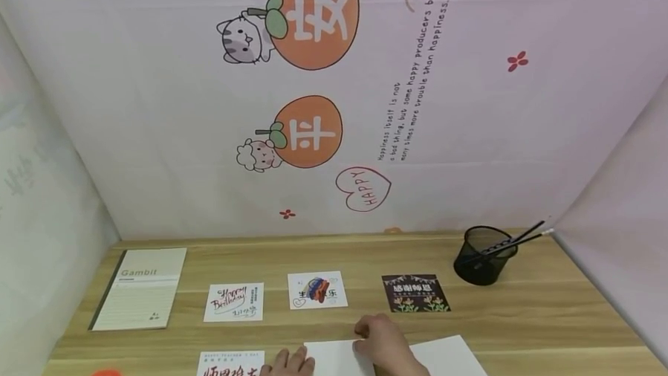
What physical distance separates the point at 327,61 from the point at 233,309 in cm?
51.7

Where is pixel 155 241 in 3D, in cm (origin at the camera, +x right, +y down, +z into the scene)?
(-42.0, 14.2, 78.7)

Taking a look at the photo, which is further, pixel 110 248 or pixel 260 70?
pixel 110 248

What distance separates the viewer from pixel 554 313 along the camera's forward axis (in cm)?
70.5

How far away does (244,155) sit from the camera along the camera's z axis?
64.2 centimetres

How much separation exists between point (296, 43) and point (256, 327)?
0.536m

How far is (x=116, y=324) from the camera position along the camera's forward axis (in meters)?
0.599

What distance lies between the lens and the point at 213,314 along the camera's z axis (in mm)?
641

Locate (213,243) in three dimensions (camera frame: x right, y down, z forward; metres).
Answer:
(-0.279, 0.145, 0.791)

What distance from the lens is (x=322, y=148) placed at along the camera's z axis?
66.1cm

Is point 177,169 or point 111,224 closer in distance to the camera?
point 177,169

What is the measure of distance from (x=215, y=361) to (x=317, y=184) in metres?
0.402

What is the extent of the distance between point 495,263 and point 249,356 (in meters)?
0.519

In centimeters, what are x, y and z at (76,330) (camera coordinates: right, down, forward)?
(-46.6, 28.9, 58.0)

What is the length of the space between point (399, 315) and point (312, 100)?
0.454 metres

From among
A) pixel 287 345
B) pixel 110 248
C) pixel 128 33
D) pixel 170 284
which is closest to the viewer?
pixel 128 33

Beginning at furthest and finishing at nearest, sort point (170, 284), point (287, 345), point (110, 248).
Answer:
point (110, 248) → point (170, 284) → point (287, 345)

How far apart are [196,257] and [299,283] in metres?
0.240

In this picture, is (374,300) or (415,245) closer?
(374,300)

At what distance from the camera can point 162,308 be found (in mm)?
633

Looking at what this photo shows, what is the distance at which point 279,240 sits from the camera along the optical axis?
822 millimetres

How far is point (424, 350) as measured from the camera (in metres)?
0.610

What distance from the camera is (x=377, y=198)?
764mm
